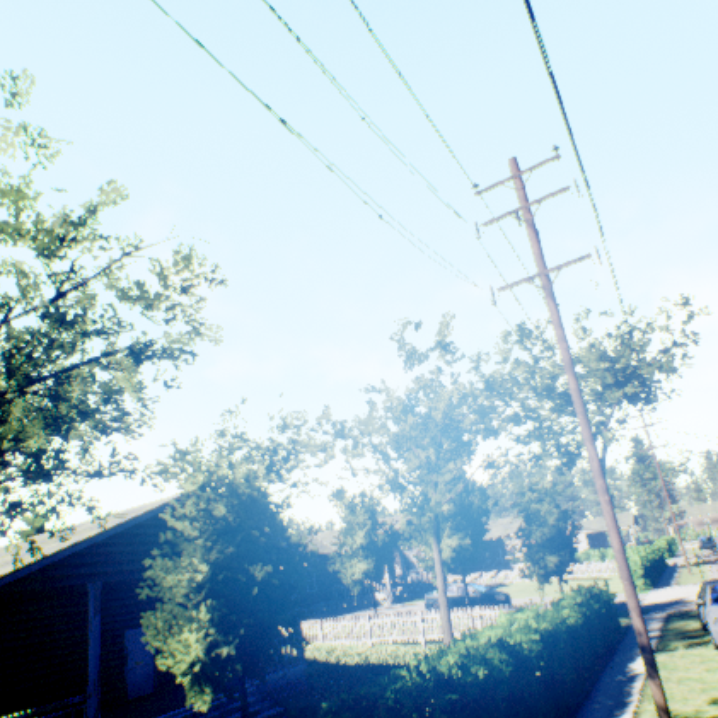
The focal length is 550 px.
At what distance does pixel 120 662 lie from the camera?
18.4 m

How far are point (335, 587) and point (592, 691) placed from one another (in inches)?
1235

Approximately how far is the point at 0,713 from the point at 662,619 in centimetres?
2189

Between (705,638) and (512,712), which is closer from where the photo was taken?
(512,712)

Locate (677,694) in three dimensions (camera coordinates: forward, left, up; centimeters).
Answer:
(1039, -671, -709)

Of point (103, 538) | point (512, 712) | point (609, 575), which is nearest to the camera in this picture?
point (512, 712)

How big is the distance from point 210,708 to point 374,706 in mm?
10406

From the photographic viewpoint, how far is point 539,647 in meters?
10.0

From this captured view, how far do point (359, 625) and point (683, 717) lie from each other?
17.6 metres

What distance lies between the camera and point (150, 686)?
1898 cm

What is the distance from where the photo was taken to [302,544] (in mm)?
11822

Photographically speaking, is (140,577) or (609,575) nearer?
(140,577)

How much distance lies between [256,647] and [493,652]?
4381 millimetres

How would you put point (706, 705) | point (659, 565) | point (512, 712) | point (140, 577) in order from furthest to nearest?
point (659, 565) → point (140, 577) → point (706, 705) → point (512, 712)

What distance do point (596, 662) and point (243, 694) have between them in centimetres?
1016

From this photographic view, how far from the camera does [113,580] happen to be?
1391cm

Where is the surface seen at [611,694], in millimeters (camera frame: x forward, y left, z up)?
(11321, -5719, -7633)

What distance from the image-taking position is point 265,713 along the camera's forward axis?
592 inches

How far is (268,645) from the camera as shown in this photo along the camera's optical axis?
1093 cm

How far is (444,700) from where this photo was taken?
6.61 metres

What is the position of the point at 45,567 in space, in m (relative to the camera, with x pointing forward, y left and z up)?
(12.75, 7.02, -4.78)

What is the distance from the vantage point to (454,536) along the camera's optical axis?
23.9 m

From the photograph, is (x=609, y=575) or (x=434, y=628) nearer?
(x=434, y=628)
